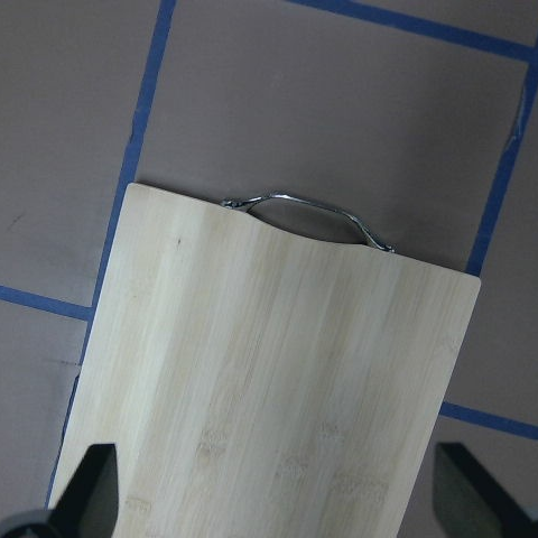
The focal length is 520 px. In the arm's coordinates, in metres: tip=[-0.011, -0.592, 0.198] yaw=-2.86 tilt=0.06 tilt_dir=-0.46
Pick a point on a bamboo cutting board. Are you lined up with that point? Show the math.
Bamboo cutting board: pixel (268, 367)
Spot straight below the gripper: (264, 337)
Error right in the picture ≈ 0.001 m
Error up in the picture ≈ -0.020 m
Picture right, in the arm's axes = (cos(yaw), sin(yaw)) = (cos(-2.86), sin(-2.86)) = (-0.961, -0.278)
Picture up, in the arm's axes = (-sin(yaw), cos(yaw)) = (0.278, -0.961)
Move = error right × picture right + error up × picture up = 0.001 × (-0.961, -0.278) + (-0.020) × (0.278, -0.961) = (-0.007, 0.019) m
Target = tip + move = (-0.011, -0.592) + (-0.007, 0.019) = (-0.018, -0.573) m
Length of the move = √((-0.007)² + 0.019²) = 0.02025 m
Lined up (within 0.02 m)? 0.02025 ≥ 0.02, so no
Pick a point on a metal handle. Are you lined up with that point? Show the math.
Metal handle: pixel (373, 241)
Spot straight below the gripper: (264, 337)
Error right in the picture ≈ 0.072 m
Error up in the picture ≈ 0.062 m
Picture right, in the arm's axes = (cos(yaw), sin(yaw)) = (cos(-2.86), sin(-2.86)) = (-0.961, -0.278)
Picture up, in the arm's axes = (-sin(yaw), cos(yaw)) = (0.278, -0.961)
Move = error right × picture right + error up × picture up = 0.072 × (-0.961, -0.278) + 0.062 × (0.278, -0.961) = (-0.052, -0.080) m
Target = tip + move = (-0.011, -0.592) + (-0.052, -0.080) = (-0.063, -0.672) m
Length of the move = √((-0.052)² + (-0.080)²) = 0.095 m
Lined up (within 0.02 m)? 0.095 ≥ 0.02, so no
